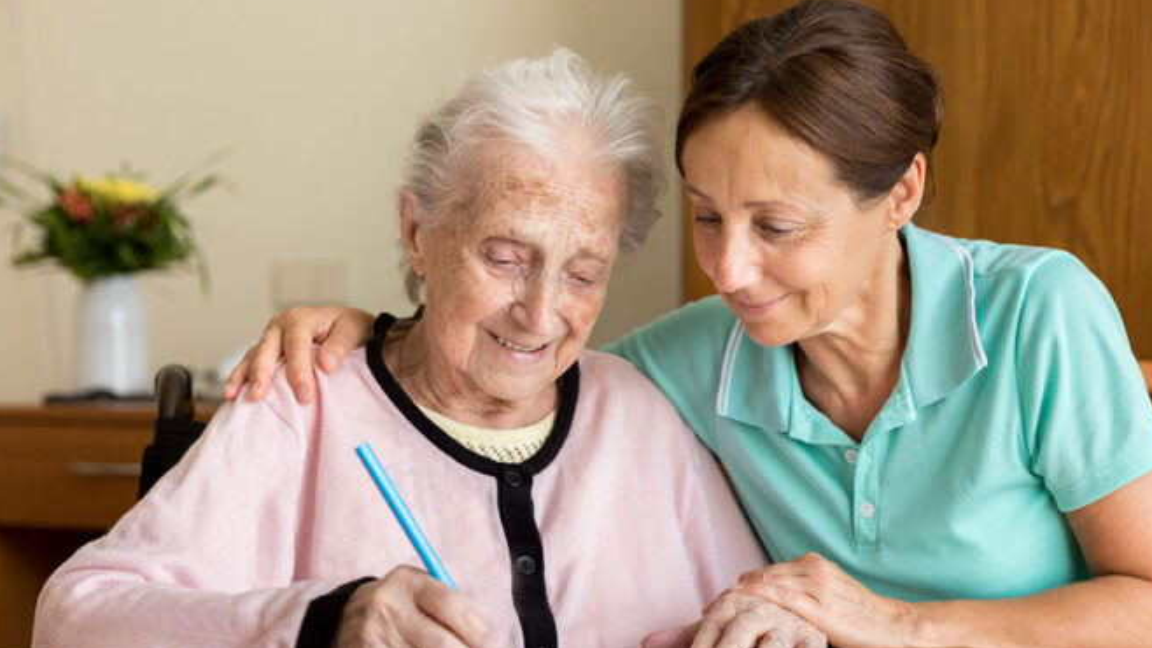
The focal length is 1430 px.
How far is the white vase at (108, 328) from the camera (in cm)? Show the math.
Endpoints: (108, 277), (114, 394)
Actual size: about 24.3 cm
Size in the image = sqrt((114 - 108)^2 + (394 - 277)^2) = 117 px
Depth = focal length * actual size / size in the image = 1430 * 24.3 / 117 = 297.0 cm
